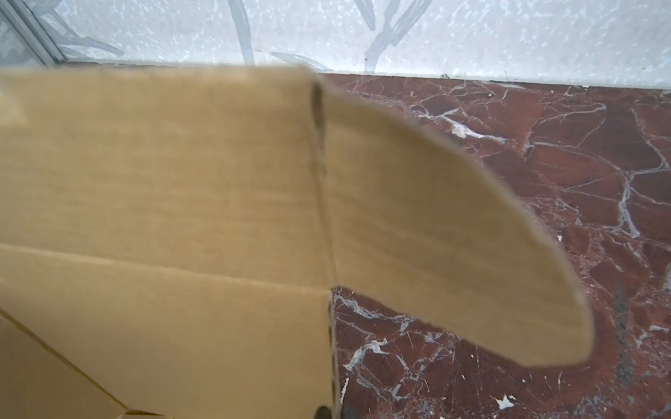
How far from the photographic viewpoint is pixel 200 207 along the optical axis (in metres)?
0.06

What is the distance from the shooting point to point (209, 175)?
5.0 centimetres

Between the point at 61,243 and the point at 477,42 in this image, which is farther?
the point at 477,42

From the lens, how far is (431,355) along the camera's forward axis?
0.868 ft

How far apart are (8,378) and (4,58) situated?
68.4cm

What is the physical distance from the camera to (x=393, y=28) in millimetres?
484

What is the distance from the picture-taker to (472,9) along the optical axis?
1.473 feet

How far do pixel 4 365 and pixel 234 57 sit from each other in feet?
1.74

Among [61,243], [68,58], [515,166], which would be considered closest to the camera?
[61,243]

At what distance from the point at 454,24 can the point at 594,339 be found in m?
0.40

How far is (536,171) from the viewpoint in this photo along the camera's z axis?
0.37 m

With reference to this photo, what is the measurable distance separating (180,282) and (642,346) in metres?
0.36

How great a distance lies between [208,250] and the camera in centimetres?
6.6

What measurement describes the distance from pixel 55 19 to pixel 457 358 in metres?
0.79

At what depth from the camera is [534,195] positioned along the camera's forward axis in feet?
1.16

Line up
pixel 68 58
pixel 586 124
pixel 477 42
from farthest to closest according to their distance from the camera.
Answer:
pixel 68 58 > pixel 477 42 > pixel 586 124

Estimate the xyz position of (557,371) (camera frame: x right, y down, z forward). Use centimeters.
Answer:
(18.0, 12.4, 25.2)

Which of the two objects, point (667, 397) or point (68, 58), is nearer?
point (667, 397)

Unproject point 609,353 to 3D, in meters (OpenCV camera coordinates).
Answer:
(0.226, 0.112, 0.257)

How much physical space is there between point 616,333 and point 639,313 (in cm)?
3.1

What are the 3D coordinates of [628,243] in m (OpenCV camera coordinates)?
(0.285, 0.032, 0.312)

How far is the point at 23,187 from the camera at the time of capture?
6.0cm

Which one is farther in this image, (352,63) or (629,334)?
(352,63)
